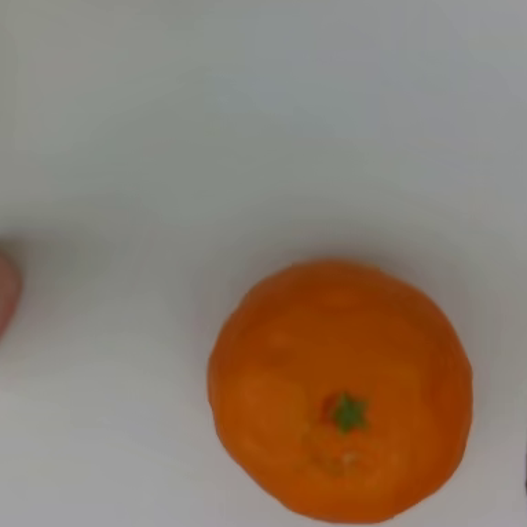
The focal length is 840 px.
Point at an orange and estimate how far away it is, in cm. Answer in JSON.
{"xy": [339, 381], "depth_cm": 22.1}
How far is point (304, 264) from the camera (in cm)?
25.9
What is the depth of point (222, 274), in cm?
27.5
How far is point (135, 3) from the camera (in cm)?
28.3
